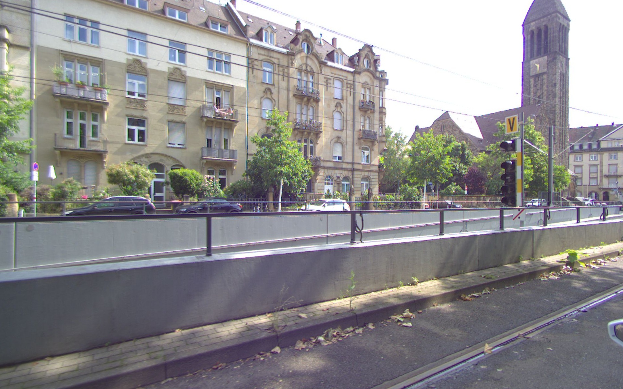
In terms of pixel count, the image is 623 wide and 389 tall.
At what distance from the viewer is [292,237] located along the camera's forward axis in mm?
12893

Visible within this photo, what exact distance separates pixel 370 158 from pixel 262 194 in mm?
17422

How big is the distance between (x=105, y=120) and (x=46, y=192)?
810cm

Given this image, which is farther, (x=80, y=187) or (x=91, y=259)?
(x=80, y=187)

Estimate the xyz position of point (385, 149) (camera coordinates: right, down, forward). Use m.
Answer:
(14.06, -8.88, 62.74)

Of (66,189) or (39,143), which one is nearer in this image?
(66,189)

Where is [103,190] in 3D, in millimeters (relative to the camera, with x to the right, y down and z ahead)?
(-16444, -455, 25029)

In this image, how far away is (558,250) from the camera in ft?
24.7

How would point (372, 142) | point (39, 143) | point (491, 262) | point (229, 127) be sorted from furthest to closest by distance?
point (372, 142) > point (229, 127) > point (39, 143) > point (491, 262)

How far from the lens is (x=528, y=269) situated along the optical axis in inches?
237

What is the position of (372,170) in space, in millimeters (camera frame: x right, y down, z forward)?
(7447, -3193, 40676)

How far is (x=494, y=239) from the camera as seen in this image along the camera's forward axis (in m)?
6.32

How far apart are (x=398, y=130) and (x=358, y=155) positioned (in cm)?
2461

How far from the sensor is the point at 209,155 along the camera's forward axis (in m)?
29.6

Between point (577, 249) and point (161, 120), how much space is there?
28.8m

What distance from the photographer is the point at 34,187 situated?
2068 centimetres

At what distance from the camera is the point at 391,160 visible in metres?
60.6

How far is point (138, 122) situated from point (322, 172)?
18.8 meters

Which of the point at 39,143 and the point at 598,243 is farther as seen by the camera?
the point at 39,143

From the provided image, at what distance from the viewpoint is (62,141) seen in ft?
78.3

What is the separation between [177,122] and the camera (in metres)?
28.4

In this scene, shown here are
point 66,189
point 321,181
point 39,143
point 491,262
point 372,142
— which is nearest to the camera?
point 491,262

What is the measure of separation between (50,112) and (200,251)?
2128 cm
